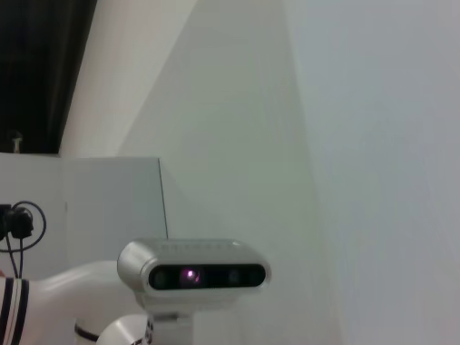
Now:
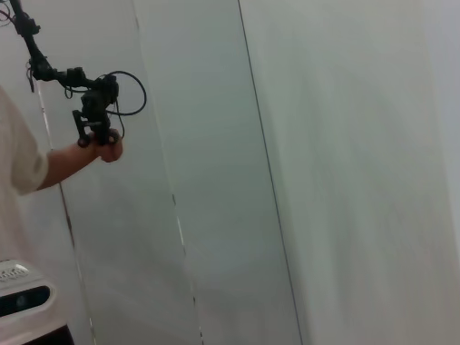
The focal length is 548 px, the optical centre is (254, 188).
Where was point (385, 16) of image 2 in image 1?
[290, 212]
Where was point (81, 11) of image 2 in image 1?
[14, 189]
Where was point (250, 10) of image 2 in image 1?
[173, 200]
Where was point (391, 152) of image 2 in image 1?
[296, 328]
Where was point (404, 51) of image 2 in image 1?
[306, 240]
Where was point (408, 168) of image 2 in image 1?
[311, 342]
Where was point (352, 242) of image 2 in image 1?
out of view
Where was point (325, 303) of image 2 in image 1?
out of view
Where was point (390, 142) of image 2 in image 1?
[295, 319]
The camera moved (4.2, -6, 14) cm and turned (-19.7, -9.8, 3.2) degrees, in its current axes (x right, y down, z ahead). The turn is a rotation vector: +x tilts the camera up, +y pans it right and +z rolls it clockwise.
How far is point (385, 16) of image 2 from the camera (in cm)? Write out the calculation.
In image 1: (290, 212)
Lens distortion: small
Without the rotation = (290, 212) rotated by (19.7, 9.8, -3.2) degrees = (387, 11)
Disparity in y = 11 - 16 = -5 px, too small to triangulate
Depth ≈ 106.8 cm
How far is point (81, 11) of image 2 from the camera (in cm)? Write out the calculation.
In image 1: (14, 189)
Lens distortion: small
Without the rotation = (14, 189) rotated by (19.7, 9.8, -3.2) degrees = (105, 10)
Disparity in x = 105 - 81 = 24 px
Pixels from centre = 105 - 254 = -149 px
Depth = (focal length * move right - pixels from centre * move ahead) / disparity = (548 * 4.2 - (-149) * 14) / 24 = (2301.6 - (-2086)) / 24 = 4387.6 / 24 = 182.8 cm
